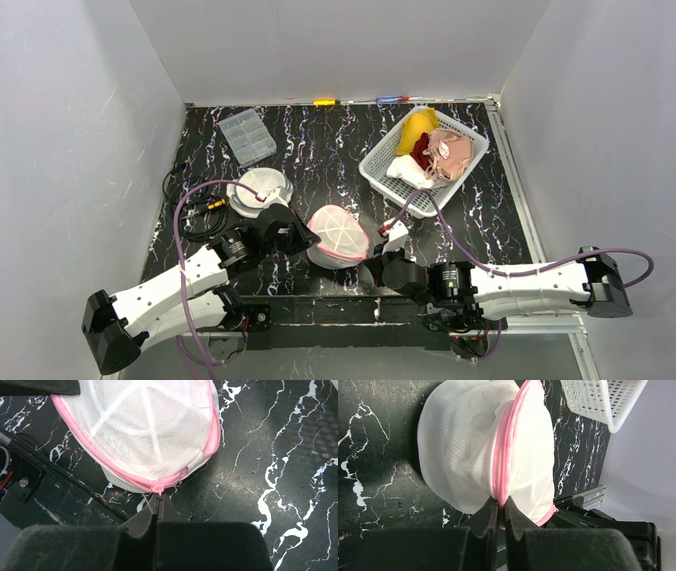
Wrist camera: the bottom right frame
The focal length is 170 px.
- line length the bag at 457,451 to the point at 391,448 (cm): 10.3
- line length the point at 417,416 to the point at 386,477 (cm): 7.9
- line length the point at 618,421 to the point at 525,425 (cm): 31.2
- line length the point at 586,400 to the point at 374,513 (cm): 37.7
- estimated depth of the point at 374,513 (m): 0.198
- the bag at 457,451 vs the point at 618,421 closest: bag at 457,451
